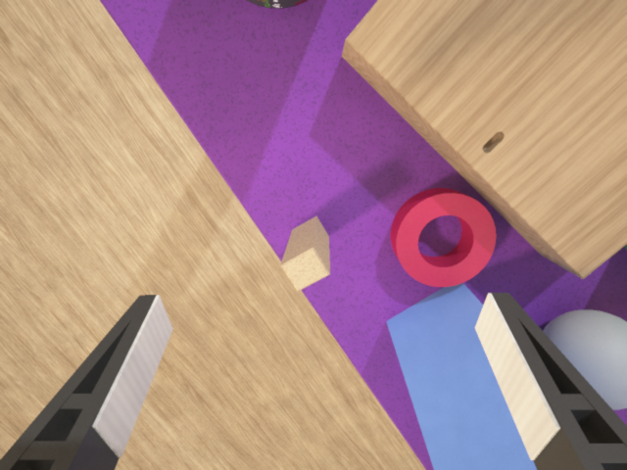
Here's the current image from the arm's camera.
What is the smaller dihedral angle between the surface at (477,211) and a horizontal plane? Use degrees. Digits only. 0
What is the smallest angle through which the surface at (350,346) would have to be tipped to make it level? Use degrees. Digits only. 1
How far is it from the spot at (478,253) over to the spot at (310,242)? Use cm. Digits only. 10.4
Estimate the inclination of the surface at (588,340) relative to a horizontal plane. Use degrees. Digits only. 63
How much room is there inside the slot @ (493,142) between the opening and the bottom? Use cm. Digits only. 0.7
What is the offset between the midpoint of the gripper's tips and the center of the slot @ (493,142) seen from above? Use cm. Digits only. 9.1
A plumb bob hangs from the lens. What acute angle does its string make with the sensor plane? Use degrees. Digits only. 74
